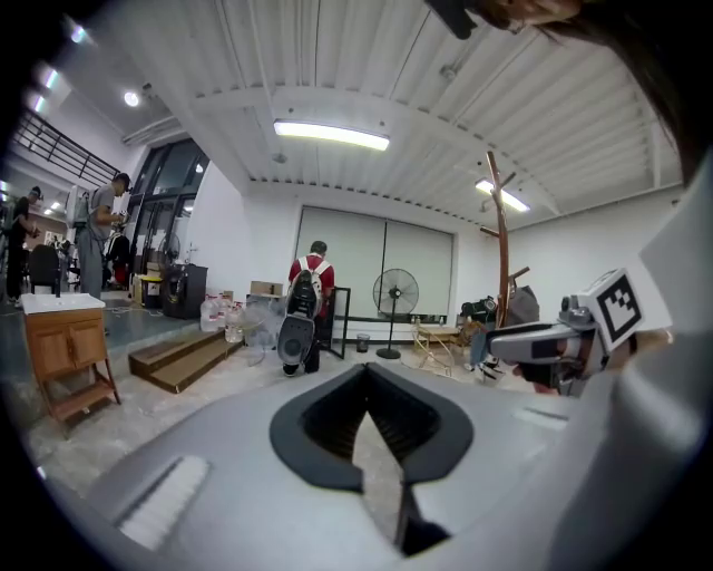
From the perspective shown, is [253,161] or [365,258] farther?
[365,258]

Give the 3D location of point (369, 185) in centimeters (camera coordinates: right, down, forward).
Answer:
(17.8, -170.7, 269.2)

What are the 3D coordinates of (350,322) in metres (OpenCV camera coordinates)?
(-0.161, 0.733, 3.033)

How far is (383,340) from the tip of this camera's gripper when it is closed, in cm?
322.3

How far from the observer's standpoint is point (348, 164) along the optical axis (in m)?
2.185

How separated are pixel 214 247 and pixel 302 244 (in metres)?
1.703

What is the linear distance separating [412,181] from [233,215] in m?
3.258

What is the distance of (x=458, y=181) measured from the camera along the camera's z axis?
215.0 centimetres

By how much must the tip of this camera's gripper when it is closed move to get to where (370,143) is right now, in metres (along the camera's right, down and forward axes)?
(0.105, -1.460, 1.287)

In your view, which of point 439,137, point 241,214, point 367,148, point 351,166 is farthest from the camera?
point 241,214

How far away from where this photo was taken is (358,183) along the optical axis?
2671 millimetres

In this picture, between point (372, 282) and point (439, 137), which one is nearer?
point (439, 137)

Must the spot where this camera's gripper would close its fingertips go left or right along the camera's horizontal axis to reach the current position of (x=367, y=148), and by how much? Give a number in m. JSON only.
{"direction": "right", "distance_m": 0.095}

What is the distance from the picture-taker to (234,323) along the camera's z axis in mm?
1979

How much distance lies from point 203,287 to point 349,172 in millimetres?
2993

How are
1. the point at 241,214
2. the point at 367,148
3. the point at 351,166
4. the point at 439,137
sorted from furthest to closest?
1. the point at 241,214
2. the point at 351,166
3. the point at 367,148
4. the point at 439,137

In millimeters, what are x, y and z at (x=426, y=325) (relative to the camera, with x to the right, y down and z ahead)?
(1427, 896, 3379)

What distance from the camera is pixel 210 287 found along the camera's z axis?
8.167 ft

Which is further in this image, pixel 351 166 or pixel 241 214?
pixel 241 214

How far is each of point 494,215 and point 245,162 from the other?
188.58 inches

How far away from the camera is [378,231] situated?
10.795ft

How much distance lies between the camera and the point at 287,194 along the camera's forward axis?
110.05 inches

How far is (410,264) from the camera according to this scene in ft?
11.174

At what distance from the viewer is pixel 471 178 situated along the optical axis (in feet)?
6.615

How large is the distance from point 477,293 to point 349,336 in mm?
3055

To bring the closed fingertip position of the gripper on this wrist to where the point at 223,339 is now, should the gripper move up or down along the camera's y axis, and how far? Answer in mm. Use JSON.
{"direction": "down", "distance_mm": 744}

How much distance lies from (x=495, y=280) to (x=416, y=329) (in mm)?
2281
